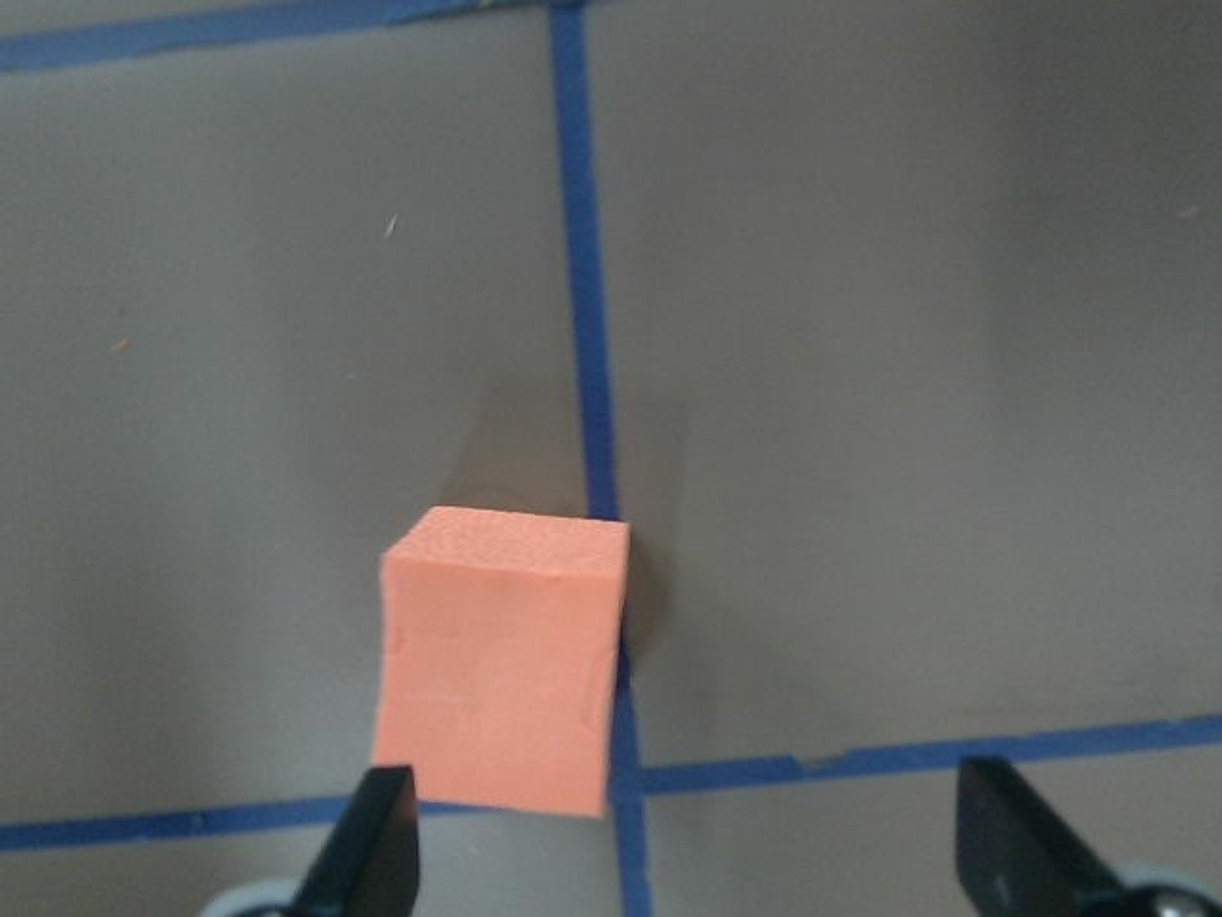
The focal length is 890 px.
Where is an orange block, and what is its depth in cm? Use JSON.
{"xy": [503, 602], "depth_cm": 21.3}
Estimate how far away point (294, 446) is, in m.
0.266
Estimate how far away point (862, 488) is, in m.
0.266
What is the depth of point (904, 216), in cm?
25.3
